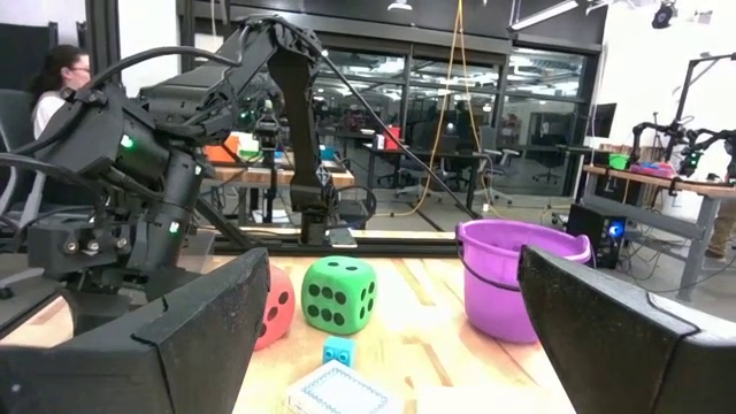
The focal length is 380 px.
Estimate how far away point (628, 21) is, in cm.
412.1
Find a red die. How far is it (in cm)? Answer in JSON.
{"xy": [280, 300], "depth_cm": 44.5}
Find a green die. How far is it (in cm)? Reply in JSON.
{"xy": [338, 285], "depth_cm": 46.2}
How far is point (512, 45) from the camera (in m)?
4.72
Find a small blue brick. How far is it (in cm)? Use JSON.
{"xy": [338, 350], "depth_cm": 39.5}
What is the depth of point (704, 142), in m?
3.02
